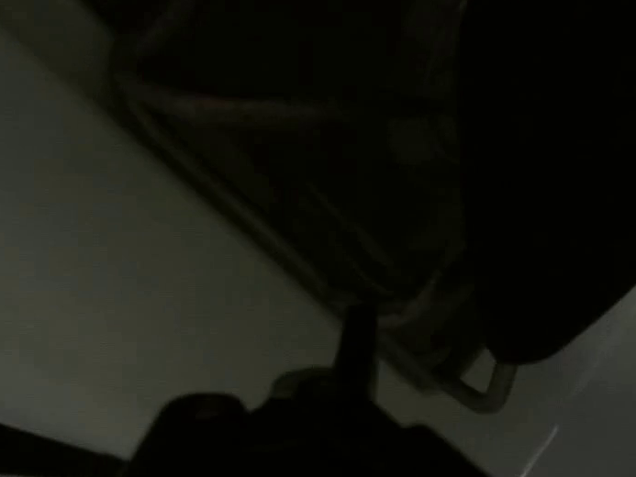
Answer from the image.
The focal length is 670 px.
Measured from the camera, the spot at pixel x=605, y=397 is 0.33 meters away.
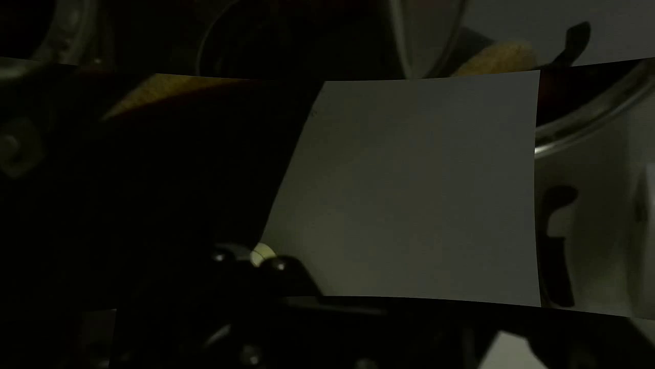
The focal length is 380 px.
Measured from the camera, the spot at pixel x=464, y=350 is 0.08 meters away.
